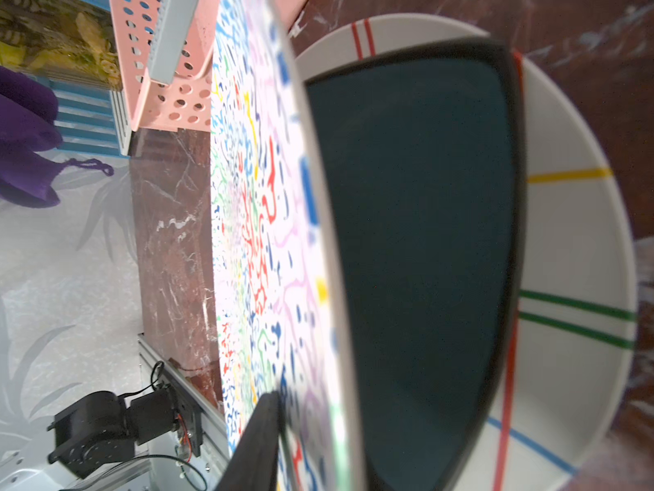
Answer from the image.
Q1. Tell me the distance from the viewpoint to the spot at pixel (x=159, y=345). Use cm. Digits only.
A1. 51.5

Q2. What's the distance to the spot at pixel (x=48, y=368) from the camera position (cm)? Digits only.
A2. 53.9

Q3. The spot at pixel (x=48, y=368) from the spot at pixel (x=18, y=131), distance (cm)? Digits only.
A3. 57.0

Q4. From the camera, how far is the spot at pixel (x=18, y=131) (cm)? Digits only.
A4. 22.8

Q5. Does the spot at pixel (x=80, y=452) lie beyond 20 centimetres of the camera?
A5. yes

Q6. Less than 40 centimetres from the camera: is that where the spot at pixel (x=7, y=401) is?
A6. no

